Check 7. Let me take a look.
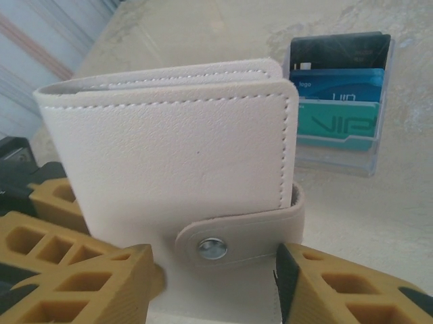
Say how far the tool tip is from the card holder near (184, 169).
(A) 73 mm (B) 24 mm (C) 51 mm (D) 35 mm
(D)
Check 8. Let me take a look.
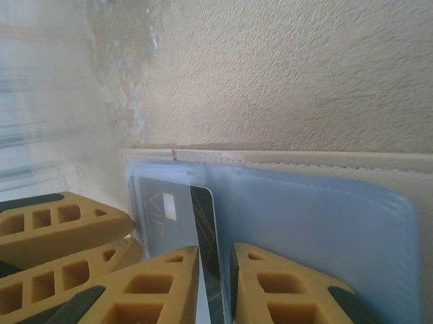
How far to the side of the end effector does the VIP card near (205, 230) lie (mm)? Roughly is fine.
5 mm to the left
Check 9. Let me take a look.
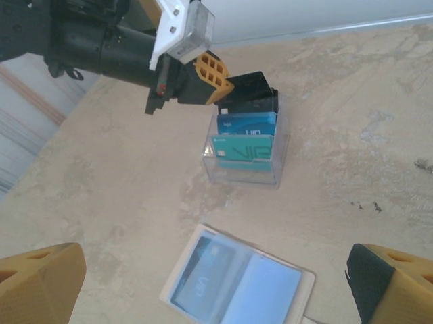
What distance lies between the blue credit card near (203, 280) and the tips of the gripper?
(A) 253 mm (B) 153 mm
(A)
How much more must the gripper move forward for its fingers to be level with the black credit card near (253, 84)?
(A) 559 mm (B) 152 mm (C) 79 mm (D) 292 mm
(D)
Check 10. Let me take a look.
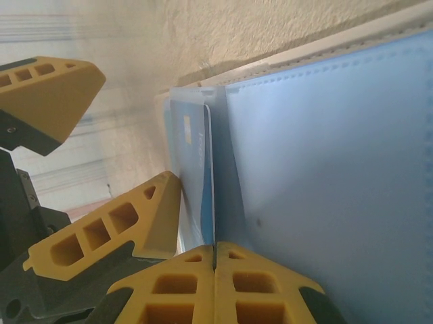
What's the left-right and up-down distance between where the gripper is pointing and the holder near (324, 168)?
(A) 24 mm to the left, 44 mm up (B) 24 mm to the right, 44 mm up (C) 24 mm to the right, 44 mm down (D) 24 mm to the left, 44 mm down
(B)
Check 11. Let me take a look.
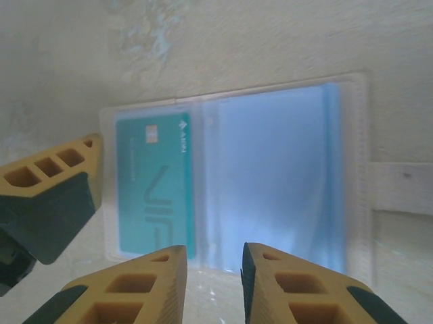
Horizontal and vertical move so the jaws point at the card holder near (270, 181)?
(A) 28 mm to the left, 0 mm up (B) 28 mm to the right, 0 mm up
(B)
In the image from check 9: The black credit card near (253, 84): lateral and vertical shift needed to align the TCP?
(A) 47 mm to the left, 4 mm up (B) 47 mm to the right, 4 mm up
(B)
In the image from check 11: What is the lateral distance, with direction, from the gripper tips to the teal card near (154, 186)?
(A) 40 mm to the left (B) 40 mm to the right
(A)
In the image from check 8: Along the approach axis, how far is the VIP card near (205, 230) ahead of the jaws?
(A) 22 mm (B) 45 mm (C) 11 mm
(C)
